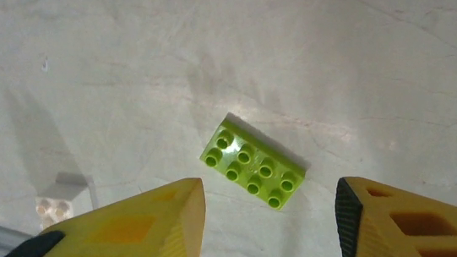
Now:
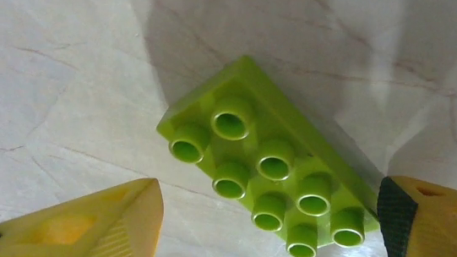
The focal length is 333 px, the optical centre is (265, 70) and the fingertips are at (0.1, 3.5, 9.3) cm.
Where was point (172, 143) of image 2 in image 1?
[205, 158]
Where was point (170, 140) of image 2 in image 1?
[204, 159]
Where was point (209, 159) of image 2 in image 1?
[222, 164]
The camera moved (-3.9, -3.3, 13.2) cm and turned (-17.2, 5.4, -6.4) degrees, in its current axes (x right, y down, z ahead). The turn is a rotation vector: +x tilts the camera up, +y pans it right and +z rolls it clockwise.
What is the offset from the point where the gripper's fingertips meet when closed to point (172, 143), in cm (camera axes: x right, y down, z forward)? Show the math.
In image 1: (205, 158)
Lens distortion: small
With the camera's turn undone = (205, 158) rotated by (17.2, -5.4, 6.4) degrees = (170, 48)
Parallax in y = 48 − 143 = -95 px
Pixels from centre = 48 − 70 = -22 px
Depth = (focal length × move down − pixels from centre × move ahead) ÷ parallax = (333 × (-3.3) − (-22) × 13.2) ÷ (-95) = (-1098.9 − (-290.4)) ÷ (-95) = -808.5 ÷ (-95) = 8.5 cm
Right of the camera = (x − centre x) × depth ÷ focal length = (172 − 265) × 8.5 ÷ 333 = -2.4 cm
Down from the camera = (y − centre y) × depth ÷ focal length = (143 − 70) × 8.5 ÷ 333 = 1.9 cm
From the fingertips = (right, down, depth) − fingertips = (-2.4, 1.9, 8.5) − (0.1, 3.5, 9.3) = (-2.5, -1.6, -0.8) cm
Between the fingers? no
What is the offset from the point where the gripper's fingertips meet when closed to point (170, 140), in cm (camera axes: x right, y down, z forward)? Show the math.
In image 1: (204, 159)
Lens distortion: small
With the camera's turn undone = (204, 159) rotated by (17.2, -5.4, 6.4) degrees = (169, 49)
Parallax in y = 49 − 140 = -91 px
Pixels from centre = 49 − 70 = -21 px
Depth = (focal length × move down − pixels from centre × move ahead) ÷ parallax = (333 × (-3.3) − (-21) × 13.2) ÷ (-91) = (-1098.9 − (-277.2)) ÷ (-91) = -821.7 ÷ (-91) = 9.0 cm
Right of the camera = (x − centre x) × depth ÷ focal length = (170 − 265) × 9.0 ÷ 333 = -2.6 cm
Down from the camera = (y − centre y) × depth ÷ focal length = (140 − 70) × 9.0 ÷ 333 = 1.9 cm
From the fingertips = (right, down, depth) − fingertips = (-2.6, 1.9, 9.0) − (0.1, 3.5, 9.3) = (-2.7, -1.6, -0.3) cm
Between the fingers? maybe
